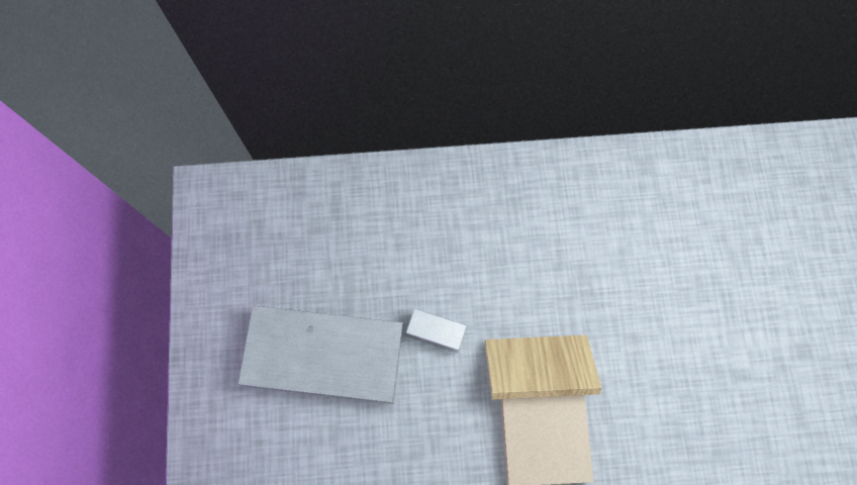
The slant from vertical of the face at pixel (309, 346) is 90°.
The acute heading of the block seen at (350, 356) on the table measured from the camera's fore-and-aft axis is 84°.
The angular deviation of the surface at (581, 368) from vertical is 58°.
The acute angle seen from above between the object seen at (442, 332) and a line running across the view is 18°.
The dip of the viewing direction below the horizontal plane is 74°.
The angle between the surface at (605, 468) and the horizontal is 0°.
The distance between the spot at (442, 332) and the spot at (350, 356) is 10 centimeters.
